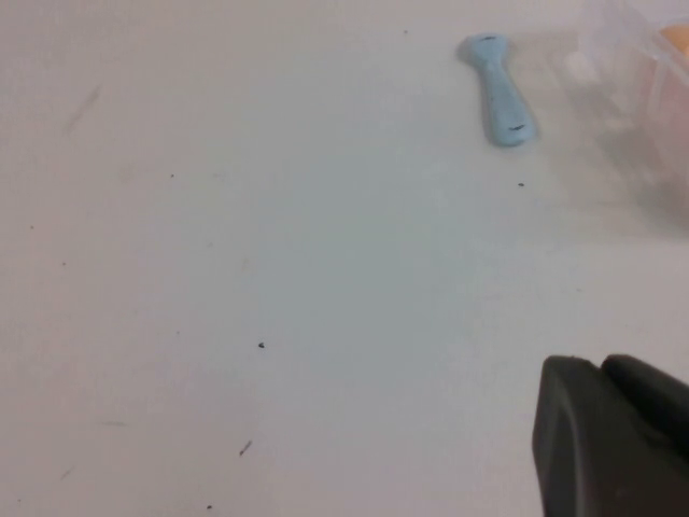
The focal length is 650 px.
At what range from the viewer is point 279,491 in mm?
247

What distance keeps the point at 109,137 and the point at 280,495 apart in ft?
0.97

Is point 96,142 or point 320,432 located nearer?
point 320,432

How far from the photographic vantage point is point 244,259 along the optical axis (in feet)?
1.12

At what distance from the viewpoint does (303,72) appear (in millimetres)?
480

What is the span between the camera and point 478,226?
0.34 metres

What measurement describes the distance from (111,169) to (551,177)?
10.49 inches

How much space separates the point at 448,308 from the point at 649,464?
22.4 centimetres

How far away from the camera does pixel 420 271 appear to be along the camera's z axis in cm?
32.0

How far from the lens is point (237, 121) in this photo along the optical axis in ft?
1.45

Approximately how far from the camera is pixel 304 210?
0.36 m

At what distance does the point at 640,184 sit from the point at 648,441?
298 mm

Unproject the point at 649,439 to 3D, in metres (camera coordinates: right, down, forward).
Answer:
(0.038, 0.022, 0.083)

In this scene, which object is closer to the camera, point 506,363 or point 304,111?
point 506,363

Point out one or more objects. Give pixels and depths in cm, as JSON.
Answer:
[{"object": "box", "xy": [635, 86], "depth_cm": 39.0}]

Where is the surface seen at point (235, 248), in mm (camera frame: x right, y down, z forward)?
(-60, -9, 349)

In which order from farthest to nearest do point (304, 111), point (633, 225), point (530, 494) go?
point (304, 111), point (633, 225), point (530, 494)

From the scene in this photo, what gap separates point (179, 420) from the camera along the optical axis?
27.6cm
